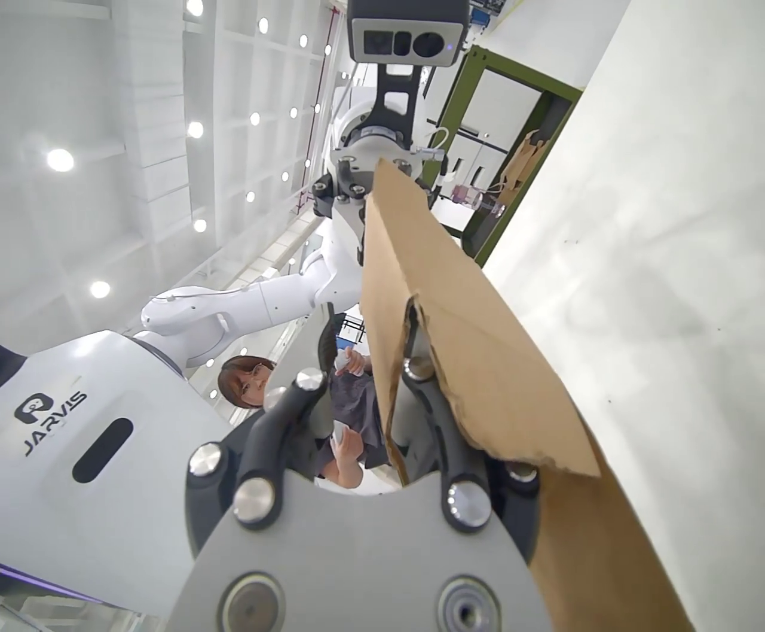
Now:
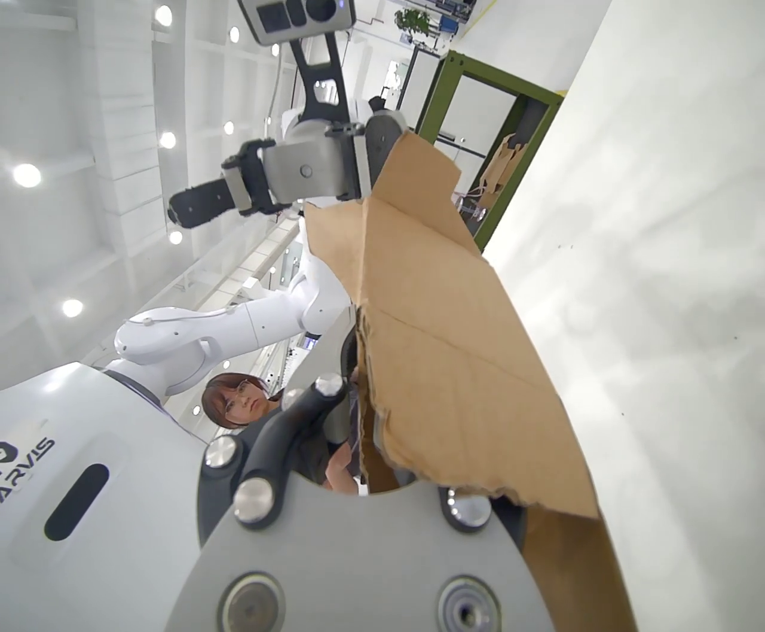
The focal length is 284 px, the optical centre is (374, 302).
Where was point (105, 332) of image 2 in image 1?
[130, 314]
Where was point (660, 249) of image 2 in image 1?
[657, 244]
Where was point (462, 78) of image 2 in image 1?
[485, 72]
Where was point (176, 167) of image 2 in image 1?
[203, 156]
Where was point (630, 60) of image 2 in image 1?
[643, 58]
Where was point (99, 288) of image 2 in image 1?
[127, 271]
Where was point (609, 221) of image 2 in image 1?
[613, 216]
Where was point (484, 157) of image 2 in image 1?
[506, 152]
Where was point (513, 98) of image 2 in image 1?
[538, 94]
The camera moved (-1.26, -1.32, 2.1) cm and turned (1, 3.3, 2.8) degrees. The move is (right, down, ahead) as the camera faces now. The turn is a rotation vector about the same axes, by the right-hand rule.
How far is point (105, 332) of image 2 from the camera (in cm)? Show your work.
Same point in image 1: (130, 314)
Lens distortion: too large to triangulate
Estimated depth ≈ 396.2 cm
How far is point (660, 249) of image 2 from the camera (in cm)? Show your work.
Same point in image 1: (657, 244)
Lens distortion: too large to triangulate
Estimated depth ≈ 22.2 cm
